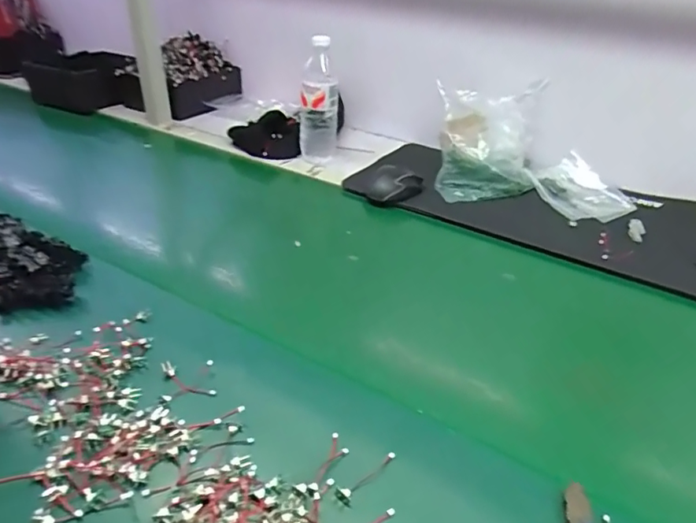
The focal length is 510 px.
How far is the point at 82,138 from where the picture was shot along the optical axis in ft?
3.86

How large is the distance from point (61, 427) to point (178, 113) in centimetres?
93.0

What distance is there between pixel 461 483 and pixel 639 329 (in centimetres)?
44.0

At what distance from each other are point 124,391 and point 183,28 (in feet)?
3.42

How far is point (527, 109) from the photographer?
99.5 cm

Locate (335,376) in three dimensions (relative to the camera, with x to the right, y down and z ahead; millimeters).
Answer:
(-13, 118, 521)

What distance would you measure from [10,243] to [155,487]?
0.40 meters

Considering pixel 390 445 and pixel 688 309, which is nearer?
pixel 390 445

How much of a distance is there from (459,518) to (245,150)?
0.83m

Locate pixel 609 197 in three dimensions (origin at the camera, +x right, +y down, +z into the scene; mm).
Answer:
(480, -118, 927)

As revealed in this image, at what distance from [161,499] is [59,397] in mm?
152

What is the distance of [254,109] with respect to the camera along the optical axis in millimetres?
1172

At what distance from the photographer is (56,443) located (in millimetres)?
434

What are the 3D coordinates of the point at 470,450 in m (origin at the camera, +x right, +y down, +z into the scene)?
(0.108, 0.167, 0.447)

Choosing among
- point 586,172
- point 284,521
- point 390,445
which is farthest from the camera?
point 586,172

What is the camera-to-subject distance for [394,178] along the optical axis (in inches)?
34.53

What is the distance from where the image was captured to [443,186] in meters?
0.92

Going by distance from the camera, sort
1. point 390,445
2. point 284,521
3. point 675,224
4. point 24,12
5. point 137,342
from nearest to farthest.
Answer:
1. point 284,521
2. point 390,445
3. point 137,342
4. point 675,224
5. point 24,12

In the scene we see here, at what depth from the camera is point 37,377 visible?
19.09 inches

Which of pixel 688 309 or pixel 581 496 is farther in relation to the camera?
pixel 688 309

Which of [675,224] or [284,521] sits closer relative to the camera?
[284,521]

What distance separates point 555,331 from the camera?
2.470ft

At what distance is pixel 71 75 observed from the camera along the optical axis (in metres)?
1.15
